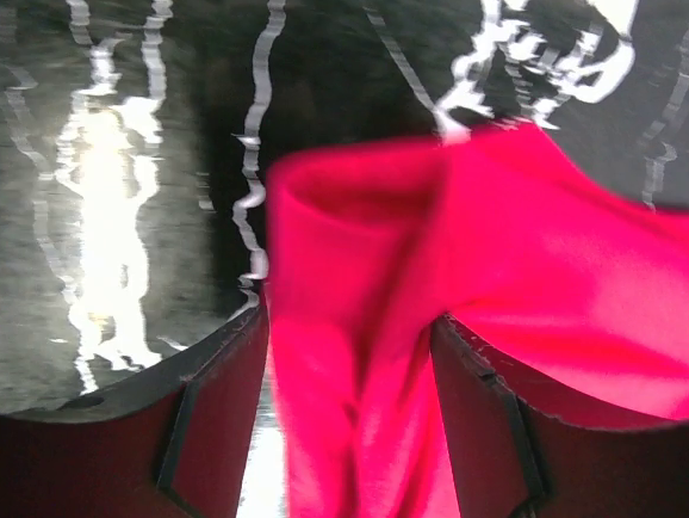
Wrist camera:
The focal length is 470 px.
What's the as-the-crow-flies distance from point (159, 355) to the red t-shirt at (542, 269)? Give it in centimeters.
12.9 cm
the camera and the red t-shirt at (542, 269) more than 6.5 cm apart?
yes
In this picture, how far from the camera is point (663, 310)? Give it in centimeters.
16.5 cm
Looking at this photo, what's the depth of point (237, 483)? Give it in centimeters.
11.7 cm
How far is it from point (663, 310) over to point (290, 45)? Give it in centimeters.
15.6 cm
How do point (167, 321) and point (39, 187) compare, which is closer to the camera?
point (39, 187)
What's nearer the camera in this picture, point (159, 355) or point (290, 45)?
point (290, 45)
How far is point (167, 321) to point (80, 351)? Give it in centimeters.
2.9 cm
